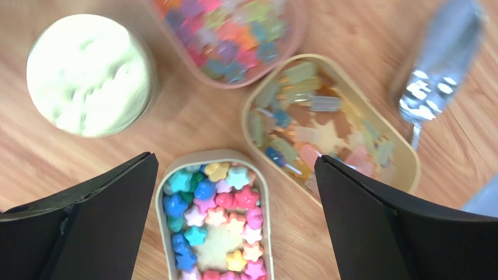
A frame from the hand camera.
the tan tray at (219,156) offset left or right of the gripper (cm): left by 1.7
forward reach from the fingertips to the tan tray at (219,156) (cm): 5.9
